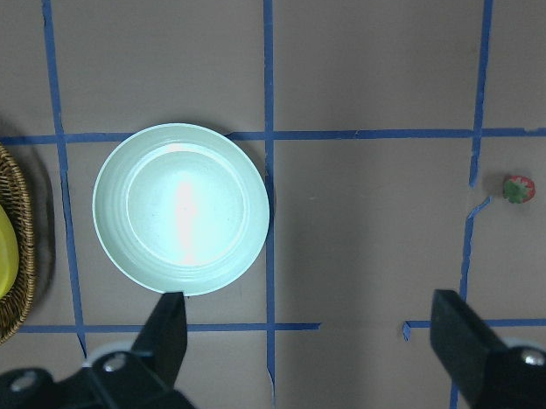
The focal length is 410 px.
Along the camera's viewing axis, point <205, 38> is 45 cm out.
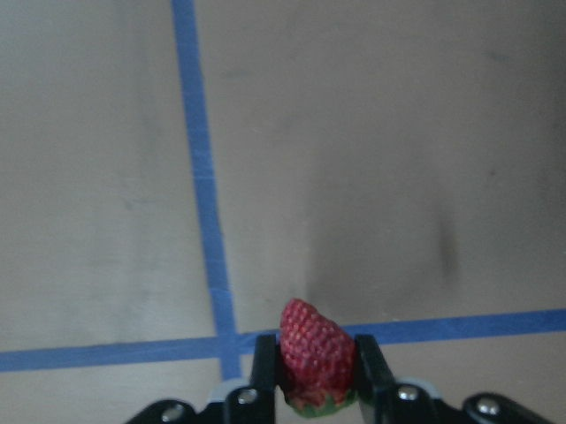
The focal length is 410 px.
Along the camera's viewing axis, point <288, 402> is 14 cm out.
